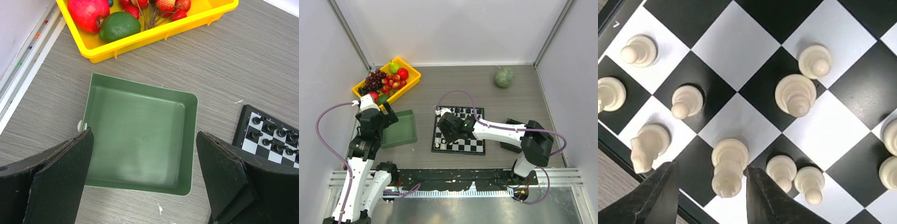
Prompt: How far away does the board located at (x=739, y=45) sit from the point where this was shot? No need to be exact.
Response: approx. 18 centimetres

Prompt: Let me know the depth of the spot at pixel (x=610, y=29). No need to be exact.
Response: approx. 18 centimetres

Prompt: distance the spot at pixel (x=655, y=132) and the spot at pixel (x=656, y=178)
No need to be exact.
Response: approx. 7 centimetres

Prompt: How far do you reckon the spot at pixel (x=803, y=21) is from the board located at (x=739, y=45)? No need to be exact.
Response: approx. 3 centimetres

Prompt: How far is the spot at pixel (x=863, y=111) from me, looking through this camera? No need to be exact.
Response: approx. 19 centimetres

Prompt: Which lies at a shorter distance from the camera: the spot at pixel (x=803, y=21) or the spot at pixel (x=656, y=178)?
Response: the spot at pixel (x=656, y=178)

